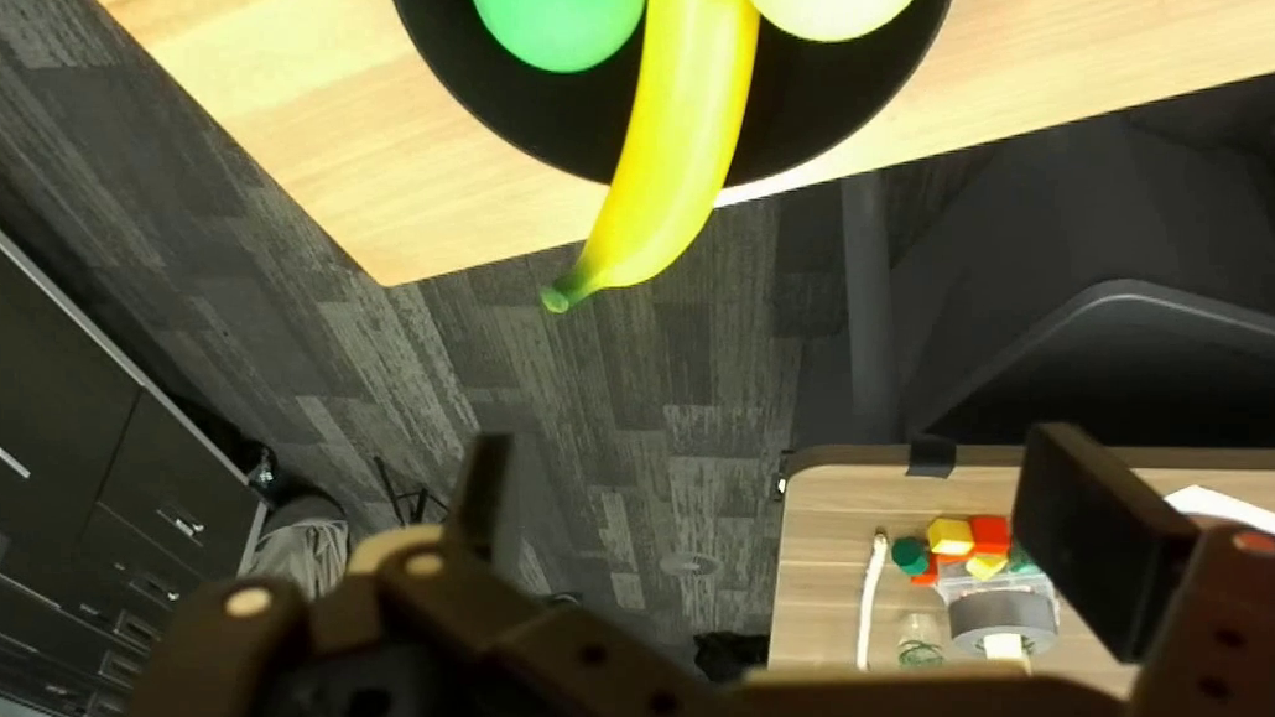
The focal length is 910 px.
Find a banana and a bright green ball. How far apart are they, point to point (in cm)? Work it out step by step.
Banana: pixel (649, 187), depth ≈ 30.9 cm
Bright green ball: pixel (561, 26), depth ≈ 29.4 cm
Difference across the image ≈ 5.6 cm
Depth difference = 30.9 - 29.4 = 1.5 cm
Straight-line distance = sqrt(difference across the image^2 + depth difference^2) = sqrt(5.6^2 + 1.5^2) = 5.8 cm
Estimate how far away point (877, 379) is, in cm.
112.6
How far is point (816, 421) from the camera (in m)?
1.868
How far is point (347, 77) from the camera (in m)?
0.388
